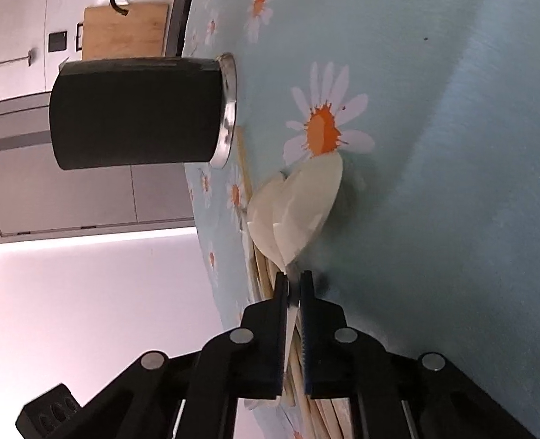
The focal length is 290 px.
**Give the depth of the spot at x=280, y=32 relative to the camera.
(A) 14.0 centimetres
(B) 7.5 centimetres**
A

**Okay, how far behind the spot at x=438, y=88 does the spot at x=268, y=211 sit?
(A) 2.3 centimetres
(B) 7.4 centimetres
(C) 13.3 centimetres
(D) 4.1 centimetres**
B

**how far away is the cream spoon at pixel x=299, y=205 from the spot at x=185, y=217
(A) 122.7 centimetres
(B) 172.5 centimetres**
B

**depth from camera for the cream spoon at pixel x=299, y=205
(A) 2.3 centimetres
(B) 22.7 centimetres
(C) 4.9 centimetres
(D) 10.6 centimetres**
D

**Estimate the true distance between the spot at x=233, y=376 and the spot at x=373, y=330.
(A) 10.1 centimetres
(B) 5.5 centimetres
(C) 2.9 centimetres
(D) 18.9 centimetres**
B

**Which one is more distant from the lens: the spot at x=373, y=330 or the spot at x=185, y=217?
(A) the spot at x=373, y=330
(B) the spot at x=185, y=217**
B

